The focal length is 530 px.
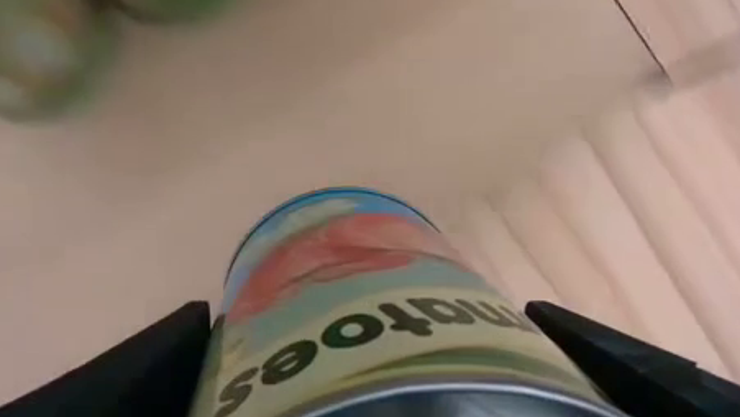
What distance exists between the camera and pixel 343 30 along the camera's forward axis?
0.732 feet

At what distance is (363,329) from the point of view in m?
0.064

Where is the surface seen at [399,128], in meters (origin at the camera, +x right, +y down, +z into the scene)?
(0.011, -0.032, 0.222)

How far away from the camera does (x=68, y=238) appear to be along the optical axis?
0.207 meters

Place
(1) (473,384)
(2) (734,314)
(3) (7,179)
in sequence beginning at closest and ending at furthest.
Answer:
(1) (473,384) → (3) (7,179) → (2) (734,314)

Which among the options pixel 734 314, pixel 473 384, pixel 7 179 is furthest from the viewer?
pixel 734 314

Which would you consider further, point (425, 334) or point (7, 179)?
point (7, 179)

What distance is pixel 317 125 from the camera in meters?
0.220

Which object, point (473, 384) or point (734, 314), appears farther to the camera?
point (734, 314)

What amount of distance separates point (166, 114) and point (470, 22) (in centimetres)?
13.1

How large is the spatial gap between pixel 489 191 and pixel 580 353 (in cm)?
13.9

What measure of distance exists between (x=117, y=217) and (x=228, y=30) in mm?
90

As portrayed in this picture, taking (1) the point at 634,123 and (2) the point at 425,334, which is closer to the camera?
(2) the point at 425,334

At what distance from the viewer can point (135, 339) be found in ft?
0.272

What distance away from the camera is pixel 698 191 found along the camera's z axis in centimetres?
27.7

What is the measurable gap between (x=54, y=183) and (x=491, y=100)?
183mm

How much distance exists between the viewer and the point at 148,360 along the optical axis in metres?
0.074

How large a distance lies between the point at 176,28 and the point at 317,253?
6.71 inches

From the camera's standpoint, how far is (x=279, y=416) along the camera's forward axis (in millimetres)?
54

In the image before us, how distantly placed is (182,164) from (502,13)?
14.6 cm

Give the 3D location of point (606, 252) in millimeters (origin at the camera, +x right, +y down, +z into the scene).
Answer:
(115, 22, 271)

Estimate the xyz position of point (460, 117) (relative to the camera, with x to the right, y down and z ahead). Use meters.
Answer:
(0.036, -0.037, 0.224)

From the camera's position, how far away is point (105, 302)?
8.14 inches
